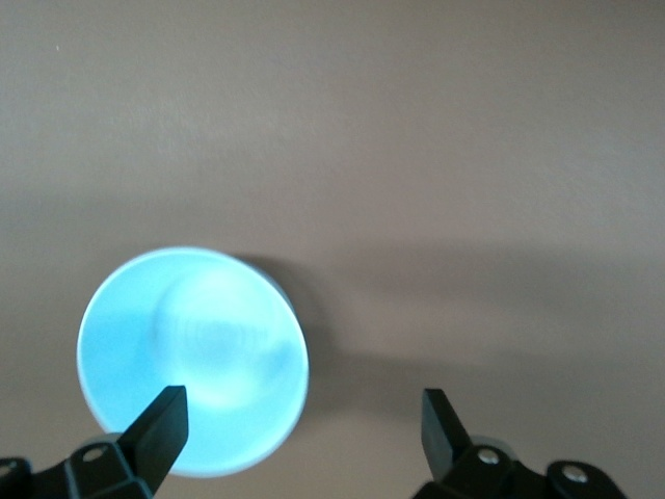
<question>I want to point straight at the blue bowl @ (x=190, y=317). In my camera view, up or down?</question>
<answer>up</answer>
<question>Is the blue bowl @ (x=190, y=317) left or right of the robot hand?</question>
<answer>left</answer>
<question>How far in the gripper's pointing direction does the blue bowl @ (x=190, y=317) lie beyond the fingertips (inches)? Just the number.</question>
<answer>2.9</answer>
